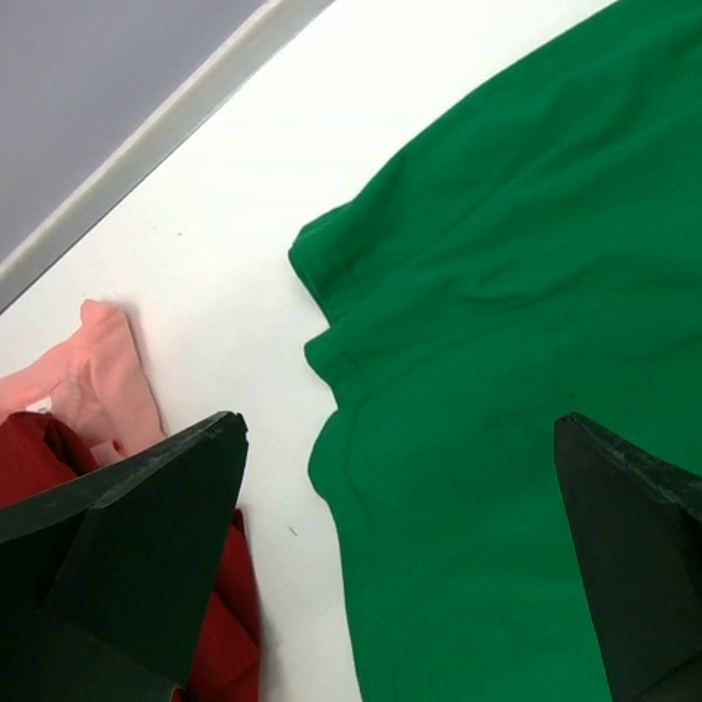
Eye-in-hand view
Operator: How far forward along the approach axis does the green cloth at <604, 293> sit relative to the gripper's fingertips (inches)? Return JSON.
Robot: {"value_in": 3.9}
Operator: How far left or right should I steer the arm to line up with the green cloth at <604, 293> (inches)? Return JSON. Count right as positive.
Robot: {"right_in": 3.5}
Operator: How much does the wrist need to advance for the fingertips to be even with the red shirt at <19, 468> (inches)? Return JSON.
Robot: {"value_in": 2.2}
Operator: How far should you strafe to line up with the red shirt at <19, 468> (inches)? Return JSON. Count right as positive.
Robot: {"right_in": -7.7}
